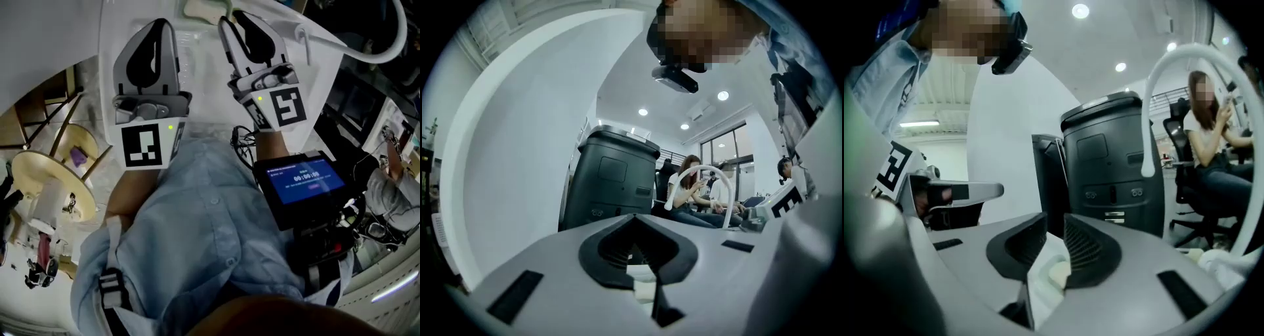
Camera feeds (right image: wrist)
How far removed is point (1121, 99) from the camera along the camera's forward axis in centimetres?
41.9

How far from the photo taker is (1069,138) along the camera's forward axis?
0.625 metres

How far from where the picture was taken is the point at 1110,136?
0.485 m
